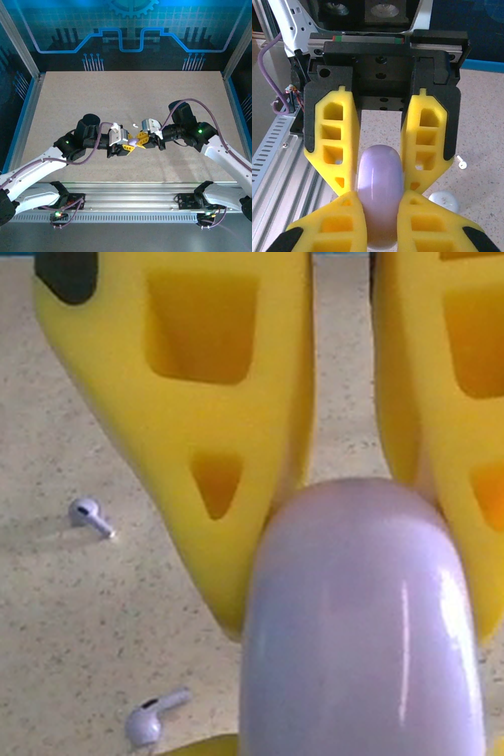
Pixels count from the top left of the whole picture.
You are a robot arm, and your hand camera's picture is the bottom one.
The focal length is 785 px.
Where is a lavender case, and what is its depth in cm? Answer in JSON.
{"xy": [362, 692], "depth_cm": 5.5}
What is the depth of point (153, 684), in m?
0.371
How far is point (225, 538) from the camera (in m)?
0.073
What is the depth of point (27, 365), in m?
0.554
